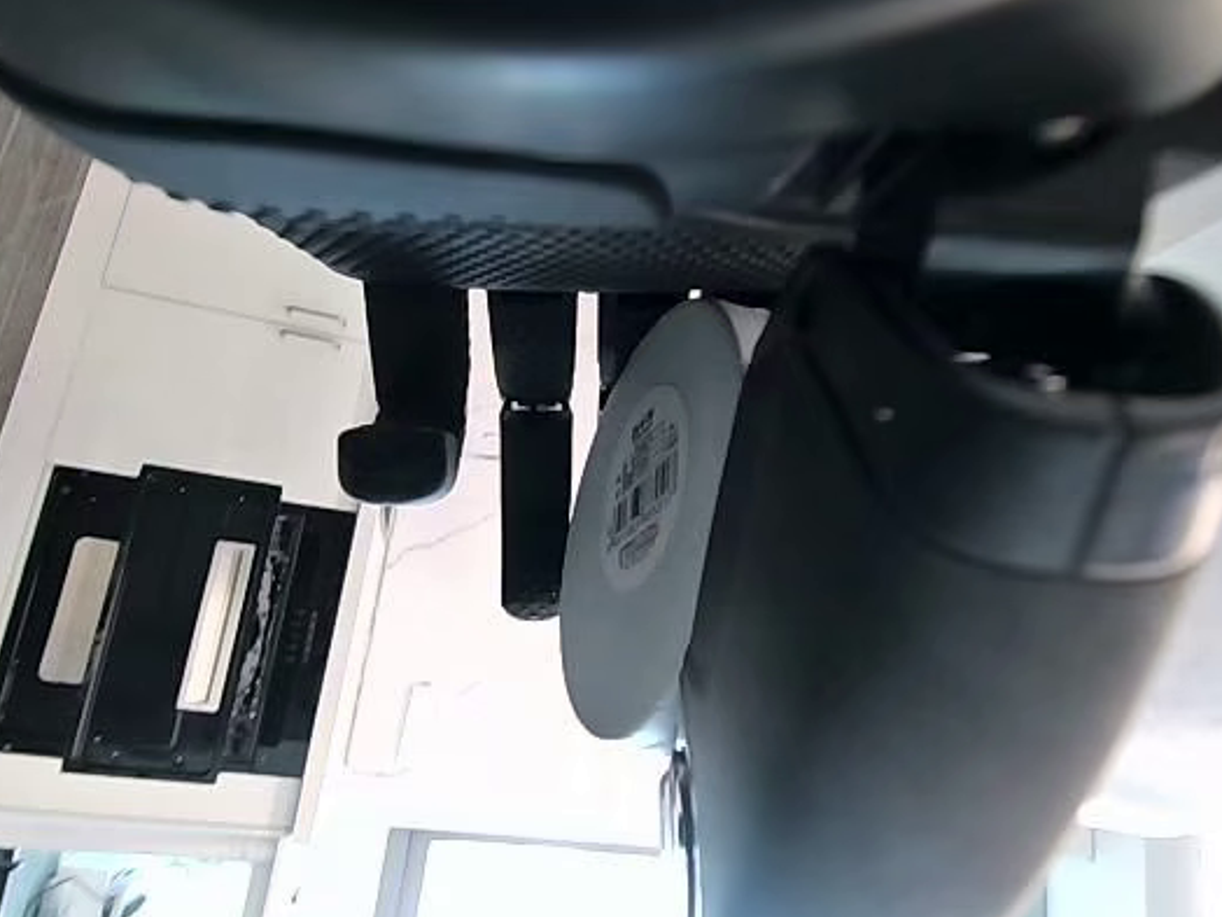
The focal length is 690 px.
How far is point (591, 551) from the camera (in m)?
0.113
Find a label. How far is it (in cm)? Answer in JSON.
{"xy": [642, 502], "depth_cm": 9.7}
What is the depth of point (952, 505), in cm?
4.4
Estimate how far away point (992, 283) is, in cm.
4.9
